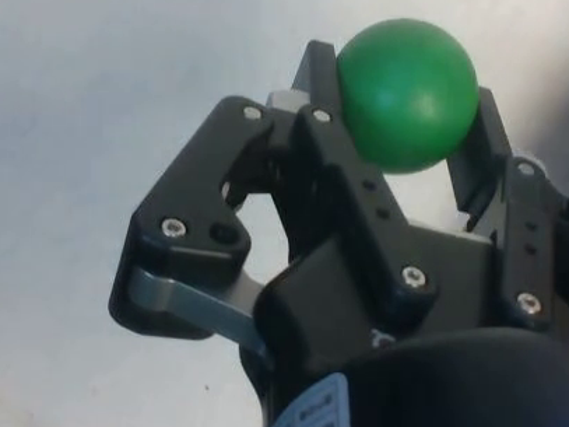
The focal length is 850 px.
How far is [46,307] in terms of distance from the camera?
1.613 feet

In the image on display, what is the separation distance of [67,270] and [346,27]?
0.211 meters

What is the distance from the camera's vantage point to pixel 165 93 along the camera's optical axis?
405mm

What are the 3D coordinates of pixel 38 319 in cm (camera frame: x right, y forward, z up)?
(-14.3, 49.8, -6.2)

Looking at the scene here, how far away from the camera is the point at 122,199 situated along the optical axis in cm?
44.3

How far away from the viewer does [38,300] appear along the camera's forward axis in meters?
0.489

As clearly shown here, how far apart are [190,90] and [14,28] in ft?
0.274

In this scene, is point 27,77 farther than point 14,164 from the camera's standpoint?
No

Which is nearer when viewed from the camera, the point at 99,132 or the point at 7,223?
the point at 99,132

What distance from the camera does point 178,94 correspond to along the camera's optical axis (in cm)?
40.5

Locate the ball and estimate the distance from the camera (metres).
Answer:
(404,94), 0.209 metres

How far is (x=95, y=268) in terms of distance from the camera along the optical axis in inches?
18.58

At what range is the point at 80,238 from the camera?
460mm

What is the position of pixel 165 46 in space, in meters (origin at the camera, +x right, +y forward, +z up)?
(-0.054, 0.391, 0.076)

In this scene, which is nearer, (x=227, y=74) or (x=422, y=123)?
(x=422, y=123)

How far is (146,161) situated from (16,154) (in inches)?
2.60

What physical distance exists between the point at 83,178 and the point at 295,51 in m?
0.132

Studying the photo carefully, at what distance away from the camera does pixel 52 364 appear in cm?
51.9
